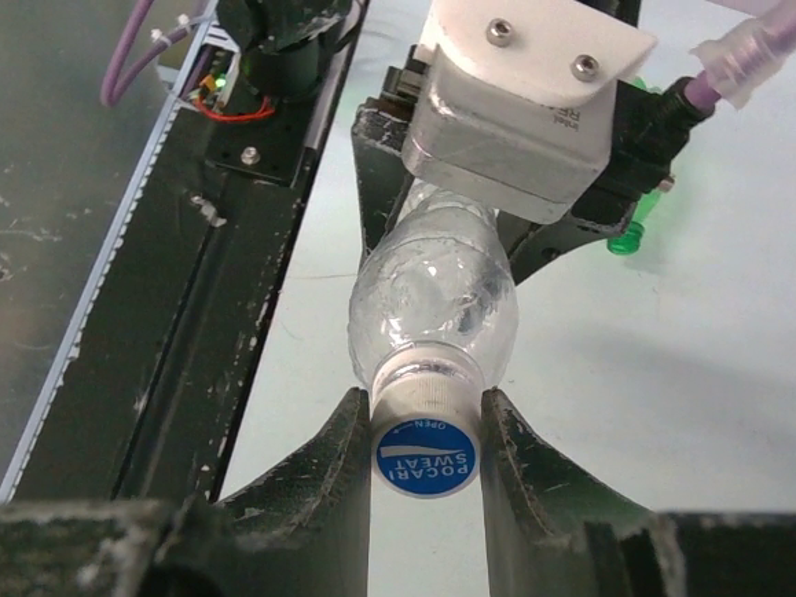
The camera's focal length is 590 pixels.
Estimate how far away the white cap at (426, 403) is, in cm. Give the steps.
Real size: about 3.6 cm
Edges: (426, 347), (426, 497)
Size in pixels = 497 - 347 = 150 px
Distance from the camera = focal length * real size / size in pixels = 590 * 3.6 / 150 = 14.2 cm
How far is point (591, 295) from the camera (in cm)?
50.2
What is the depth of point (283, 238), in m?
0.469
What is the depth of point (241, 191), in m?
0.474
